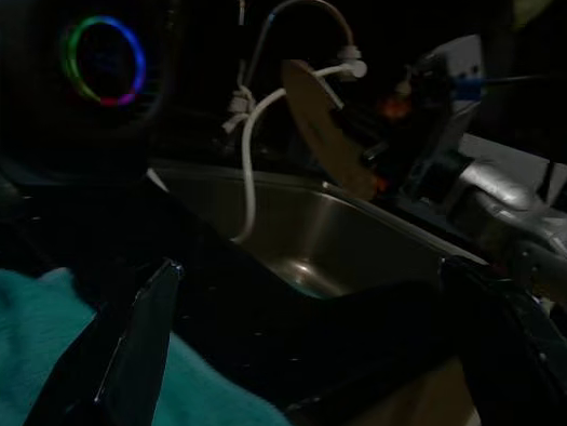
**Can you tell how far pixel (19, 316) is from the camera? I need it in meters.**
0.159m.

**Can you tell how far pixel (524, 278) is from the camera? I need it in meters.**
0.281m.

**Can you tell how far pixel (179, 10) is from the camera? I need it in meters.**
0.592m.

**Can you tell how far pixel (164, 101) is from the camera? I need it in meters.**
0.426m.

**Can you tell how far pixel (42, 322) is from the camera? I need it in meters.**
0.160m.

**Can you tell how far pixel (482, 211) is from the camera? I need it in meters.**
0.295m.

